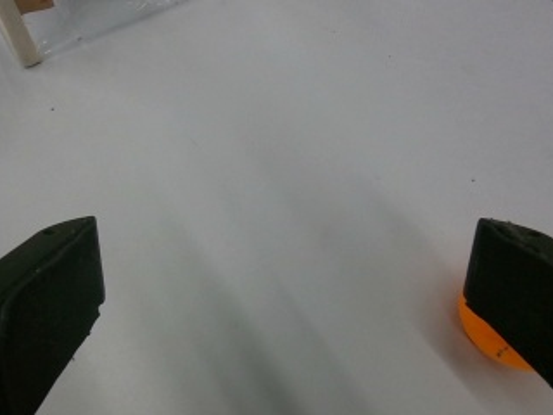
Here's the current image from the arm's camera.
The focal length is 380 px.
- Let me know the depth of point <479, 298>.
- 0.088 metres
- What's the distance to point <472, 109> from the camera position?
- 0.208 metres
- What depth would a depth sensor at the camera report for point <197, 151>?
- 0.185 metres
